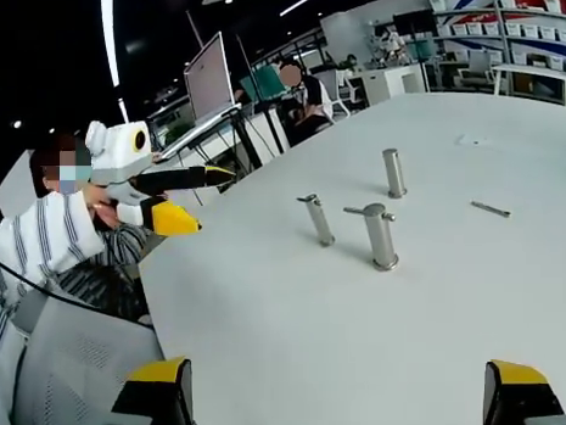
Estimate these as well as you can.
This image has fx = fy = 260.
Input: Is the spot at pixel <510, 346> nearer to the point the photo was taken from than the spot at pixel <353, 46>? Write 1 for yes and 0 for no.
Output: 1
Input: Of the spot at pixel <373, 45> and the spot at pixel <531, 312>, which has the smaller depth?
Output: The spot at pixel <531, 312>.
Input: What's the camera-distance offset of the spot at pixel <171, 277> beyond the spot at pixel <407, 325>? [inches] Roughly is fine.
Output: About 9 inches.
Input: Tell me if the spot at pixel <268, 421> is beyond 14 inches from the camera. Write 1 for yes and 0 for no.
Output: 0
Input: Measure how far the spot at pixel <531, 312> and the spot at pixel <171, 277> are from each other. [inches] Roughly is fine.
Output: About 19 inches.
Input: Distance between the spot at pixel <510, 346> and the spot at pixel <353, 46> please
[inches] Roughly is fine.
Output: About 238 inches.
